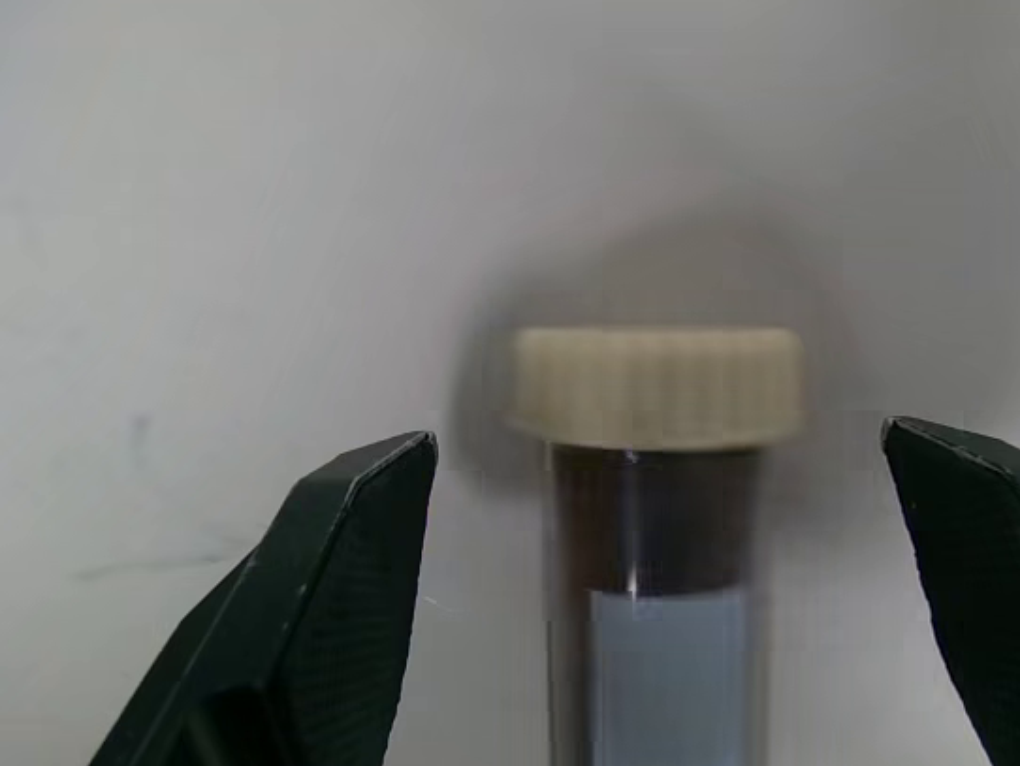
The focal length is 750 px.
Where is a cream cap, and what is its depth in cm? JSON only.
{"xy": [659, 388], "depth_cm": 8.3}
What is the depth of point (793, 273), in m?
0.107
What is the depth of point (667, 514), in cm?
8.6
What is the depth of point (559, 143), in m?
0.108
